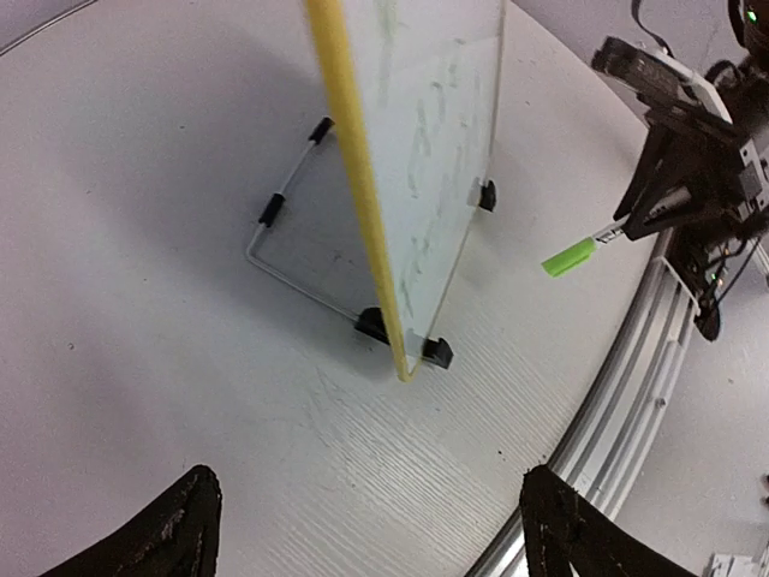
1. Sideways and up-down adjustment to point the claw at the whiteboard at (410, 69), in centimetres?
right 0.9 centimeters; up 9.6 centimeters
2. gripper to the small green cap at (574, 255): go left or go right?
right
3. Along the approach axis only, how far from the fingertips to the whiteboard, in centimetres?
5.6 centimeters
